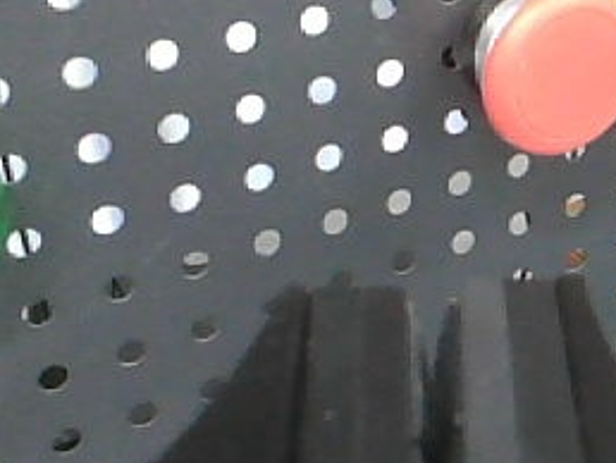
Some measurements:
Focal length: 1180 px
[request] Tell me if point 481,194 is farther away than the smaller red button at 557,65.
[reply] Yes.
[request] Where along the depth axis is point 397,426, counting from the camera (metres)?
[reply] 0.089 metres.
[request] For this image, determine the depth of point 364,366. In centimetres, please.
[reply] 9.6 centimetres.
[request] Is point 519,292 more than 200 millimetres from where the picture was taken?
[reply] No.
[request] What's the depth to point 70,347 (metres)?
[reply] 0.254 metres.
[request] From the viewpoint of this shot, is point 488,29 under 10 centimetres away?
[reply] No.
